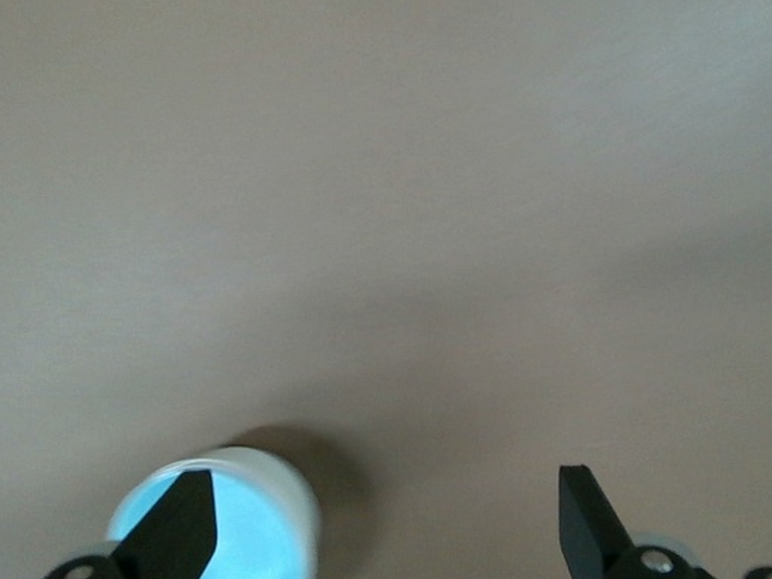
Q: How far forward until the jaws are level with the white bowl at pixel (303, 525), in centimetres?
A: 15.6 centimetres
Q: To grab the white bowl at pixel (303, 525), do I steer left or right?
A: Left
